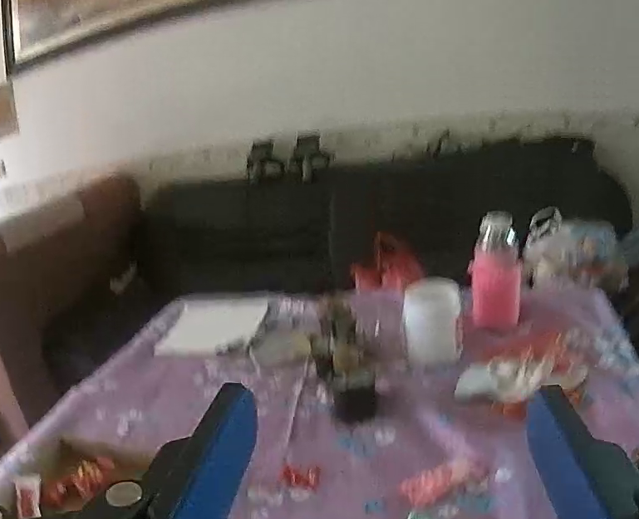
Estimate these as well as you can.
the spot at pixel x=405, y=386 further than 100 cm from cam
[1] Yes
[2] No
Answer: 2
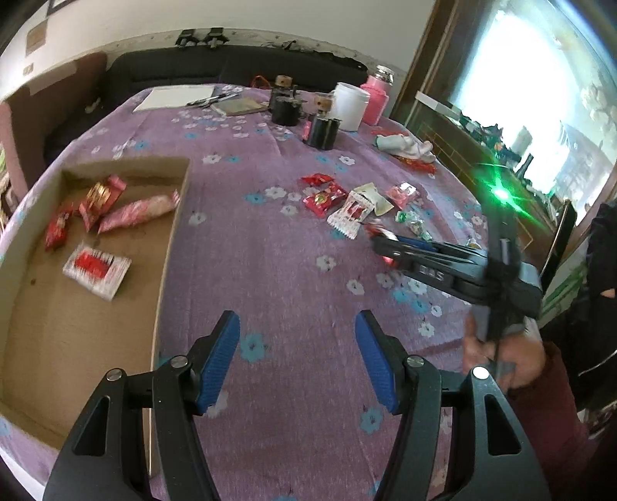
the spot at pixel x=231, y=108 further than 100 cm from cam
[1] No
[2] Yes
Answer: 1
